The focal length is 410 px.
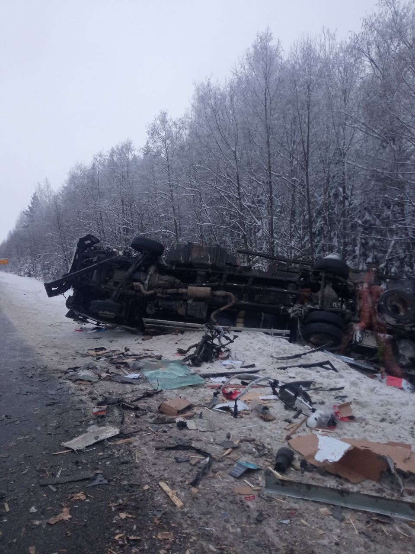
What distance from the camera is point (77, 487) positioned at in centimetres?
335

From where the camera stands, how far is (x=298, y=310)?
9.39 metres

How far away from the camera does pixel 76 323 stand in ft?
42.3

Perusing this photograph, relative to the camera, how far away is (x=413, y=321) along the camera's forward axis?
8.24 m

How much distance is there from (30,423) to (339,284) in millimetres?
7378

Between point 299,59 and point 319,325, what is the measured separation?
1428 cm

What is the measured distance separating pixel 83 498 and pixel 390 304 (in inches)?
284

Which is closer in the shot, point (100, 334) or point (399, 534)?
point (399, 534)

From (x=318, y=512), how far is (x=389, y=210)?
1579 cm

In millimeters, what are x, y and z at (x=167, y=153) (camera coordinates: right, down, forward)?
(-2757, -8418, 28031)

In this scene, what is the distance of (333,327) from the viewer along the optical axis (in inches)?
348

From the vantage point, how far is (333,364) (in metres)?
6.98

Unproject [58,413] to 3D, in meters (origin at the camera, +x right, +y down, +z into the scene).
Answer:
(-1.82, 1.65, 5.00)

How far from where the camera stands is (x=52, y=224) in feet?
152

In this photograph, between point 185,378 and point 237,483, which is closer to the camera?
point 237,483

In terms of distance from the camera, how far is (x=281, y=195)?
64.2ft

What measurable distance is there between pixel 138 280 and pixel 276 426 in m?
6.90

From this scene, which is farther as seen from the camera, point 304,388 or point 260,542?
point 304,388

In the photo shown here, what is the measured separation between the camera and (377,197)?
54.5 ft

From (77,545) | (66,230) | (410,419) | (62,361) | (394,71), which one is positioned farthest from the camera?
(66,230)

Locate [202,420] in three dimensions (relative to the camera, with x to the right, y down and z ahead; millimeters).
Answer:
(-52, 1646, 4734)

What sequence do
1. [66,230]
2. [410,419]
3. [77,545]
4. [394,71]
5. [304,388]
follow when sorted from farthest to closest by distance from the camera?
[66,230]
[394,71]
[304,388]
[410,419]
[77,545]

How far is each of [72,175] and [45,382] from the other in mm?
42855
